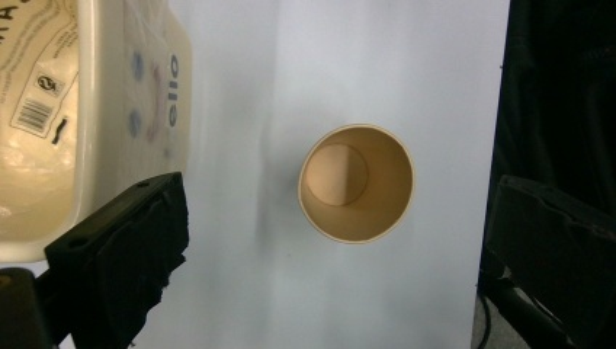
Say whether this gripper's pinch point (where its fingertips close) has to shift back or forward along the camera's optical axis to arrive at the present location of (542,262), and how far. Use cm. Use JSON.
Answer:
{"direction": "back", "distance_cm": 5.2}

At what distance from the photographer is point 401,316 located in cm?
29.0

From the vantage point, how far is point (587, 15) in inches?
9.95

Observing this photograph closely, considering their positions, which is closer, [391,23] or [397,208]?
[397,208]

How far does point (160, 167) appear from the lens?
0.197 m

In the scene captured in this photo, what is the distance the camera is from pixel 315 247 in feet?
0.912

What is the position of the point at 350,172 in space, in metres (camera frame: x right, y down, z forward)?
(0.037, -0.002, 0.271)

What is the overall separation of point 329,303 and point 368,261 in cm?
5.2

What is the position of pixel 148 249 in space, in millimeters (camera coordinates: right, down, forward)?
(-34, 16, 67)

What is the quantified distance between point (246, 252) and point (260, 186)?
0.058 m

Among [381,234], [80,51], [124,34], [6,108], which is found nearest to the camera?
[80,51]

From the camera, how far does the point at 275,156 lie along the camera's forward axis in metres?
0.269

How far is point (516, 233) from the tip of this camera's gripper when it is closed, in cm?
5.8

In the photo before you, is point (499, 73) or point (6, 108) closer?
point (6, 108)

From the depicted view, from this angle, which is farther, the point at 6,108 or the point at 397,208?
the point at 6,108

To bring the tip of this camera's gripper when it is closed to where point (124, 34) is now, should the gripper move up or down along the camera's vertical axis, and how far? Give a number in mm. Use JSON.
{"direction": "up", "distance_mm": 68}

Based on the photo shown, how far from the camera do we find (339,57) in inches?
10.49

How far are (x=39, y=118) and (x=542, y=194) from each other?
1.028ft

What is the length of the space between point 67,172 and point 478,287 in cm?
37.1

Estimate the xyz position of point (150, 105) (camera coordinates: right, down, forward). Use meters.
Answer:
(-0.086, -0.038, 0.172)

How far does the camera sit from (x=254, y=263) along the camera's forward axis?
0.901ft

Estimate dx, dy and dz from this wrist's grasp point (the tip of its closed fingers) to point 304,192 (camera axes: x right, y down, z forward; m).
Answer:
(-0.012, 0.005, 0.109)

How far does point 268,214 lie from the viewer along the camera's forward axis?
0.893ft

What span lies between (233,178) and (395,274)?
6.64 inches

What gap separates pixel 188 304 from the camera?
0.272 meters

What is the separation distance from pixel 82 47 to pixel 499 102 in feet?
1.012

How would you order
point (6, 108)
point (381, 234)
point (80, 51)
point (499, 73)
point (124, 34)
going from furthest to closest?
point (499, 73), point (6, 108), point (381, 234), point (124, 34), point (80, 51)
